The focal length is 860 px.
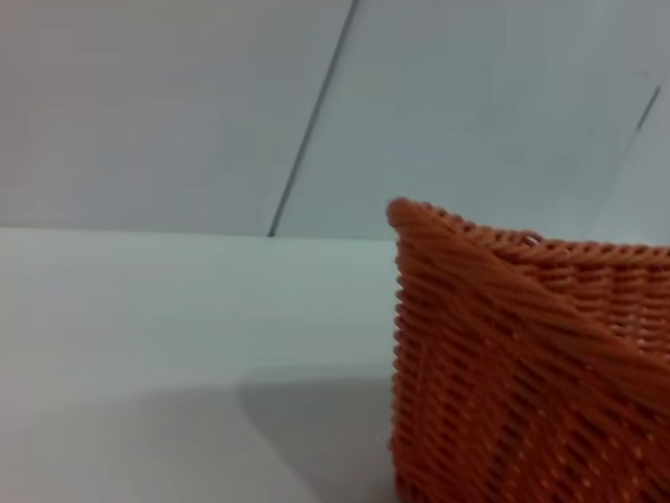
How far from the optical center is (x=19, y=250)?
433mm

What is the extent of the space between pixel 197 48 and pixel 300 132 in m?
0.098

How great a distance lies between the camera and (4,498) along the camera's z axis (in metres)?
0.272

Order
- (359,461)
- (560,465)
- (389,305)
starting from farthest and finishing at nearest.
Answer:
(389,305)
(359,461)
(560,465)

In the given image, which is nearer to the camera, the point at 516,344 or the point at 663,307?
the point at 516,344

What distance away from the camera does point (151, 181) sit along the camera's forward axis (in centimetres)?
48.9

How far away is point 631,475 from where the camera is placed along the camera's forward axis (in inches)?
9.60

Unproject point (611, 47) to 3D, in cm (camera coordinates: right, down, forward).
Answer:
(21.0, -15.6, 67.6)

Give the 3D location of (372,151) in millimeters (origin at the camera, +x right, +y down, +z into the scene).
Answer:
(25, -67, 583)

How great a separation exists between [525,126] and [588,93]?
0.066 meters

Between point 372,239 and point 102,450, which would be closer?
point 102,450

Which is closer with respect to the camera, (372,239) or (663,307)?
(663,307)

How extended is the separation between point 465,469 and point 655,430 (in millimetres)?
79

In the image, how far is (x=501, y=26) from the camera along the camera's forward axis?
0.589m

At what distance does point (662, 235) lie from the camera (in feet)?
2.978

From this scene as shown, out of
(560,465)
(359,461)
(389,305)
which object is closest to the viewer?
(560,465)

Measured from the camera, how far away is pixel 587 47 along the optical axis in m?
0.658

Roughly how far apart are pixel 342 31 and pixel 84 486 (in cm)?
31.8

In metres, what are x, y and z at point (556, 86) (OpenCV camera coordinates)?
(0.166, -0.124, 0.662)

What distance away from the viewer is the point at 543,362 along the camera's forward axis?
10.44 inches

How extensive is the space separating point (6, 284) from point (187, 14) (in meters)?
0.165

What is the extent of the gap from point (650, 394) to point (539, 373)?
0.136 ft

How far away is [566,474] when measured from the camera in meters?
0.261
